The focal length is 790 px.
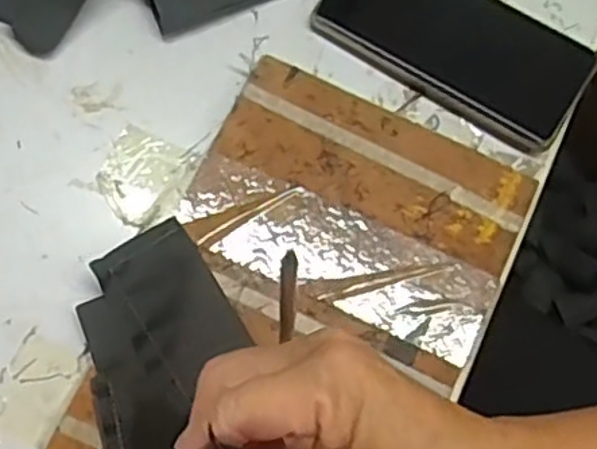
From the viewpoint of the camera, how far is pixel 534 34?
47.6cm

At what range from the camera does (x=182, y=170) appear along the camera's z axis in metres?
0.46

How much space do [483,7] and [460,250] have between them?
153mm

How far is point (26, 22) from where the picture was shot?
17.95 inches

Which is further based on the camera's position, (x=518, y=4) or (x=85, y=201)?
(x=518, y=4)

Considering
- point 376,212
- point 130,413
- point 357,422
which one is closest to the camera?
point 357,422

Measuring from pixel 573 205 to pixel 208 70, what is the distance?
606 millimetres

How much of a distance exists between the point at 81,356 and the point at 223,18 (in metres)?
0.22

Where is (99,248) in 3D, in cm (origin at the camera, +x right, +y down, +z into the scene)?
(-11.2, 1.4, 43.9)

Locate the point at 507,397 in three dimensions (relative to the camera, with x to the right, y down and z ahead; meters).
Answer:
(0.158, 0.131, 0.604)

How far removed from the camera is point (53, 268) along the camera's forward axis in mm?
435

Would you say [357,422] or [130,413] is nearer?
[357,422]

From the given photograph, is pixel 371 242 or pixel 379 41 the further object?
pixel 379 41

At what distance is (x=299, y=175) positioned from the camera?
44.7 centimetres

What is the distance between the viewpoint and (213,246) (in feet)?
1.42

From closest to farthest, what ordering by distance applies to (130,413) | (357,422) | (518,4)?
(357,422) → (130,413) → (518,4)

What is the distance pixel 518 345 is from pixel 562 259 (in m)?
0.38

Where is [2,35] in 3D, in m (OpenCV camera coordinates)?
(-0.178, -0.113, 0.470)

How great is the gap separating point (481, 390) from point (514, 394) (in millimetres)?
25

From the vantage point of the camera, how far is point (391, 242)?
438 millimetres

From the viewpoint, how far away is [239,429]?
0.813ft

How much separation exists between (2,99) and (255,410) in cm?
29.9

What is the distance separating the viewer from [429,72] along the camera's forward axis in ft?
1.57
